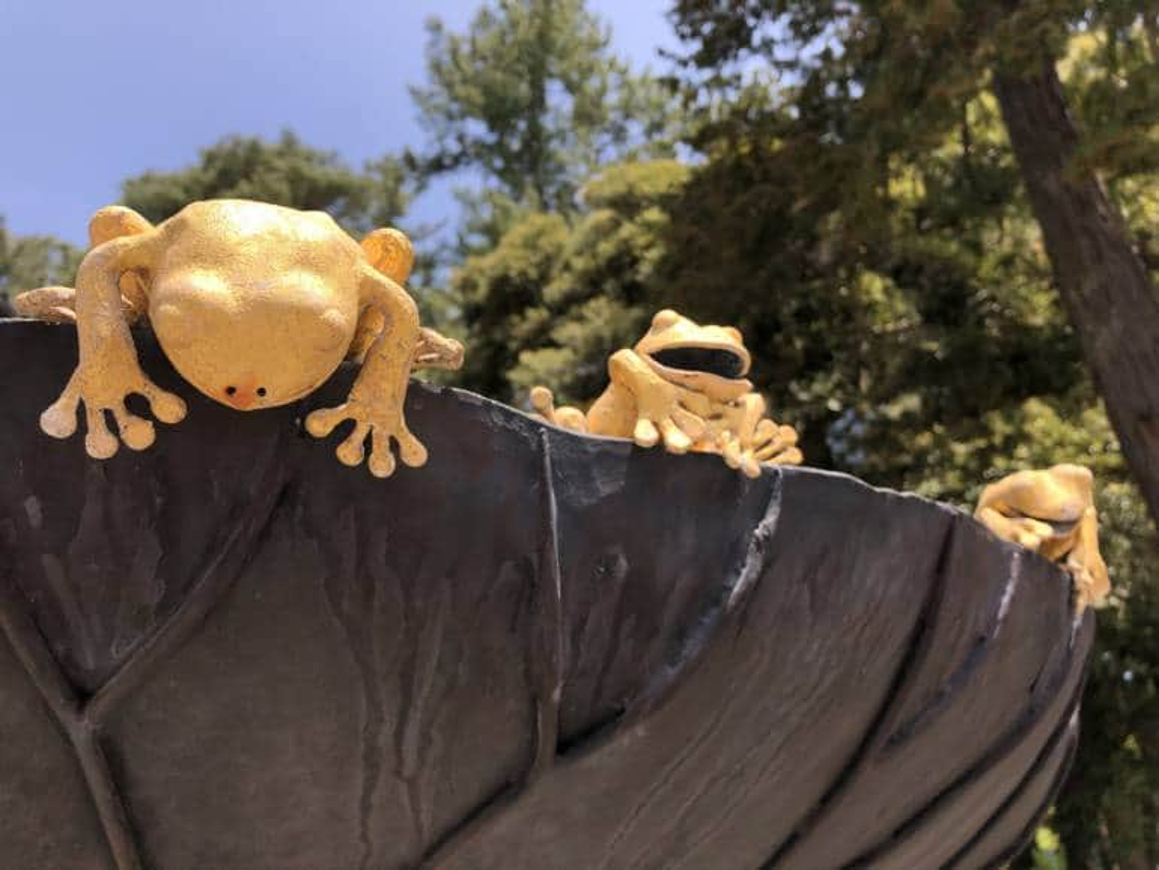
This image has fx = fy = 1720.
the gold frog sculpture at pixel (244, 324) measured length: 280 millimetres
